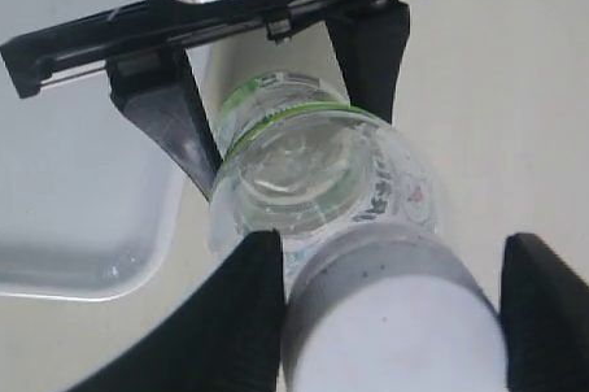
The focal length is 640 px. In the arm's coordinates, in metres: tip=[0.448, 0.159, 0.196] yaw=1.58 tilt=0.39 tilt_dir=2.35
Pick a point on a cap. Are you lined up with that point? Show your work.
Cap: pixel (396, 345)
Where the gripper would land: (261, 129)
Offset right in the picture ≈ -0.007 m, ignoring height (the point only appears right of the landing spot because of the viewpoint)
Offset up in the picture ≈ -0.002 m
Picture right, in the arm's axes = (cos(yaw), sin(yaw)) = (cos(1.58), sin(1.58)) = (-0.009, 1.000)
Picture up, in the arm's axes = (-sin(yaw), cos(yaw)) = (-1.000, -0.009)
Move = offset right × picture right + offset up × picture up = -0.007 × (-0.009, 1.000) + (-0.002) × (-1.000, -0.009) = (0.002, -0.007) m
New position = tip + move = (0.448, 0.159) + (0.002, -0.007) = (0.450, 0.152) m
Length of the move = √(0.002² + (-0.007)²) = 0.007 m
Lined up (within 0.02 m)? 0.007 < 0.02, so yes
